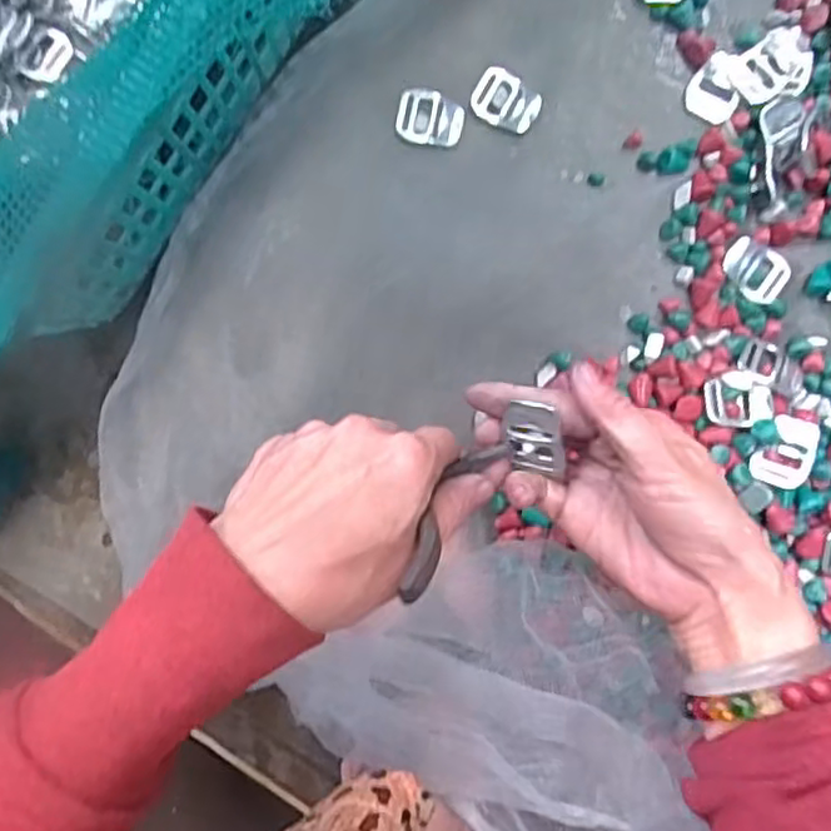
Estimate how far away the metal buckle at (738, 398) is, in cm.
44.7
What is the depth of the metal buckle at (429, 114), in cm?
46.6
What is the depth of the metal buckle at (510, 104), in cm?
46.7
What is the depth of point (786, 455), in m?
0.43
